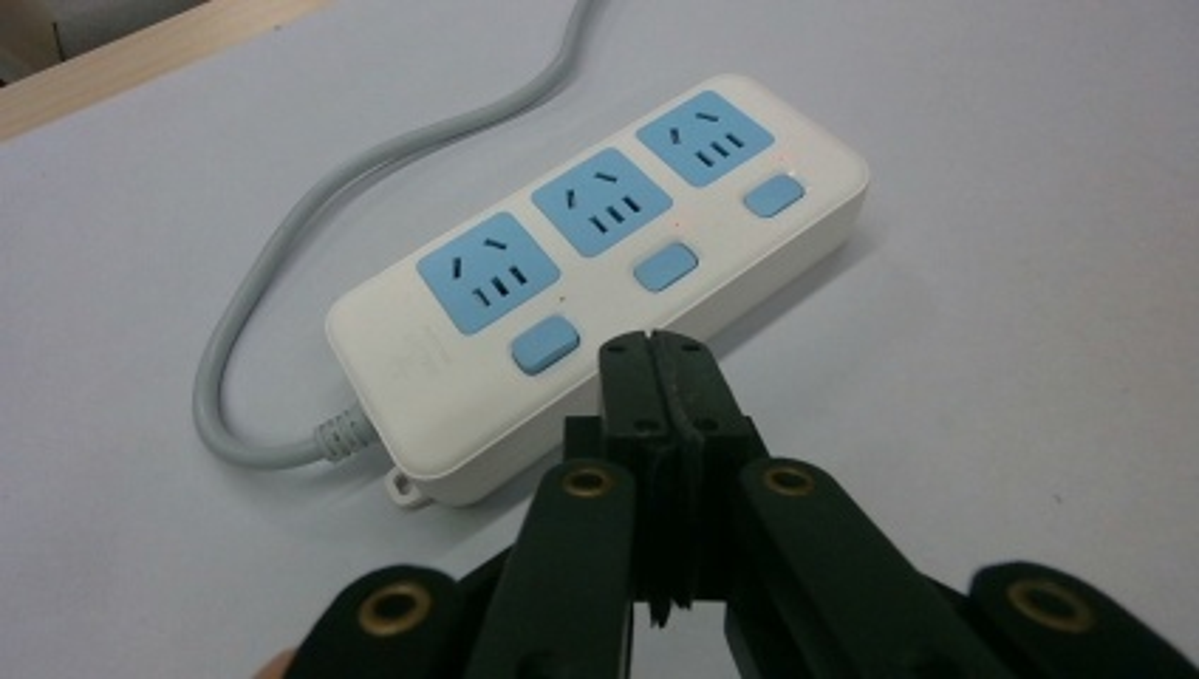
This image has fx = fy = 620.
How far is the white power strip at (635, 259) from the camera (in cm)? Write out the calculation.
Physical span ≈ 16.2 cm
Edge pixels: (375, 420), (830, 139)
Apparent span = √((830 − 375)² + (420 − 139)²) = 535 px
Distance = focal length × physical span / apparent span = 620 × 16.2 / 535 = 18.8 cm
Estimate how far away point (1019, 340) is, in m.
0.190
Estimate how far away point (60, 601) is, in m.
0.178
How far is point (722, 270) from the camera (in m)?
0.176
